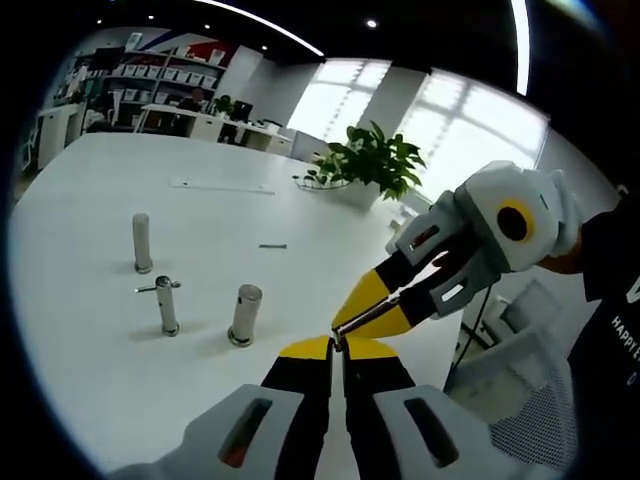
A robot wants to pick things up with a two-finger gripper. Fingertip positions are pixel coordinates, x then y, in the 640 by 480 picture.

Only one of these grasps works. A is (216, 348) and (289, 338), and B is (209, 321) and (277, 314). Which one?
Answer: B

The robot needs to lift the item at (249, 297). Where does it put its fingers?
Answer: [[222, 309], [266, 323]]

